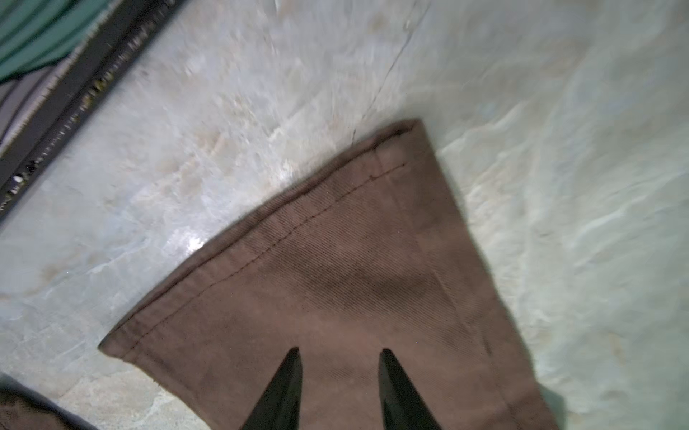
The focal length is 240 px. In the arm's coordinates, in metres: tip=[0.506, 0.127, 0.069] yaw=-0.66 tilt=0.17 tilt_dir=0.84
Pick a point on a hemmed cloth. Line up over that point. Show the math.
Hemmed cloth: at (354, 261)
Going straight down, the gripper lands at: (335, 287)
Gap right in the picture ≈ 0.011 m
Gap up in the picture ≈ 0.016 m
Picture right, in the arm's axes = (cos(yaw), sin(yaw)) = (cos(-0.66), sin(-0.66)) = (0.790, -0.613)
Picture up, in the arm's axes = (-sin(yaw), cos(yaw)) = (0.613, 0.790)
Move = gap right × picture right + gap up × picture up = 0.011 × (0.790, -0.613) + 0.016 × (0.613, 0.790) = (0.018, 0.006) m
Goal = tip + move = (0.506, 0.127) + (0.018, 0.006) = (0.524, 0.133) m
Distance to move = √(0.018² + 0.006²) = 0.019 m
Lined up already (within 0.02 m)? 0.019 < 0.02, so yes
